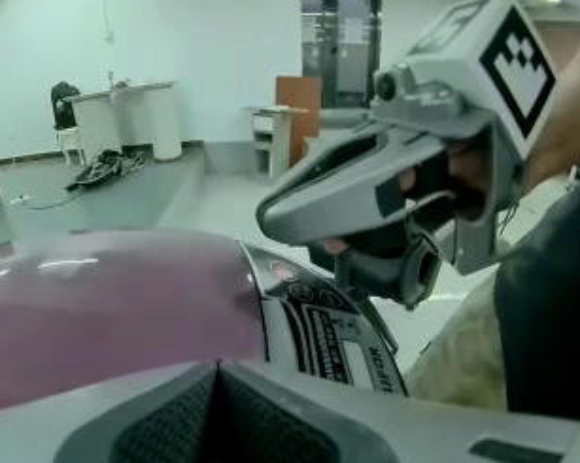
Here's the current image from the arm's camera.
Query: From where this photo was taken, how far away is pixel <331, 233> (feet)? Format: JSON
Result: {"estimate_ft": 0.5}
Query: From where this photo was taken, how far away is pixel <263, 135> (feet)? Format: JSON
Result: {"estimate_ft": 8.7}
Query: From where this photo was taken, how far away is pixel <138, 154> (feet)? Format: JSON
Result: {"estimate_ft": 8.4}
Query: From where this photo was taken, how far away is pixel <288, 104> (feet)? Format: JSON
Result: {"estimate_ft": 9.1}
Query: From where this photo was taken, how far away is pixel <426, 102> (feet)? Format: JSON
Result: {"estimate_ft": 0.5}
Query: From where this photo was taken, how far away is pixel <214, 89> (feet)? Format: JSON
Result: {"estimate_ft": 8.7}
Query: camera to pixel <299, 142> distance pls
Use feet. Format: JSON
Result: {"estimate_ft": 9.5}
